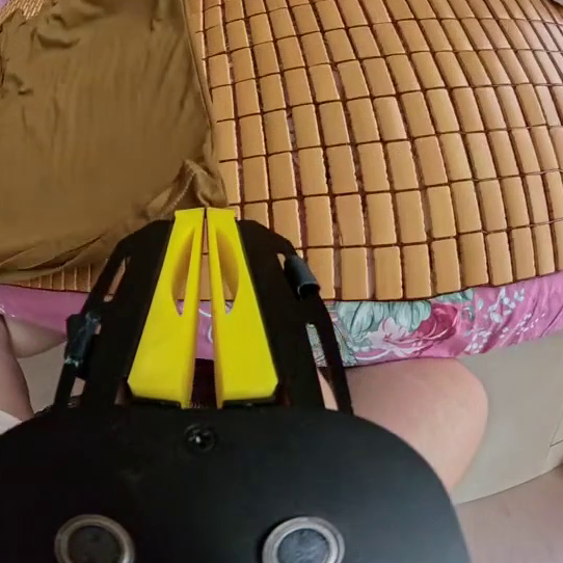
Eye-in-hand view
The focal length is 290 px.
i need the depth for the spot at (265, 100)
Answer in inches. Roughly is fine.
It's about 8 inches away.
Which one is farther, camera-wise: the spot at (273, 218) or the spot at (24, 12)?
the spot at (24, 12)
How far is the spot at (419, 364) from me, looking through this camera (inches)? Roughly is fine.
About 9 inches from the camera.
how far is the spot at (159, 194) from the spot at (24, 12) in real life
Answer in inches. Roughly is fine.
Around 26 inches, point to point.
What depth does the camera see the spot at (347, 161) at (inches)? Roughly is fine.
It's about 8 inches away.
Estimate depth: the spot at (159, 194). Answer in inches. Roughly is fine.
Roughly 9 inches.
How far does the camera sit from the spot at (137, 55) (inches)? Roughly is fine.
Roughly 9 inches from the viewpoint.
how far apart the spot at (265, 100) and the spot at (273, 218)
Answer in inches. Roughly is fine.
About 4 inches apart.
